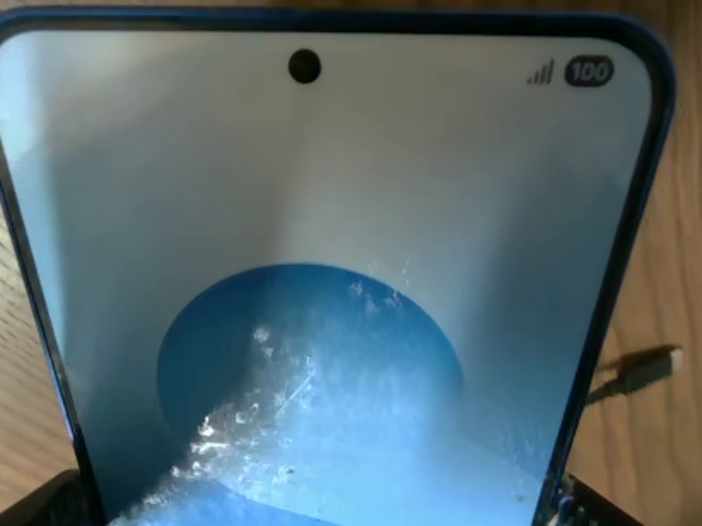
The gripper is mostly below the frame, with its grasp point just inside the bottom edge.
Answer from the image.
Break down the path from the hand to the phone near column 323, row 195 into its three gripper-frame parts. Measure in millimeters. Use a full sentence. In the tool frame, the phone near column 323, row 195 is offset from the fingertips by 1mm to the right, 56mm up and 8mm back.
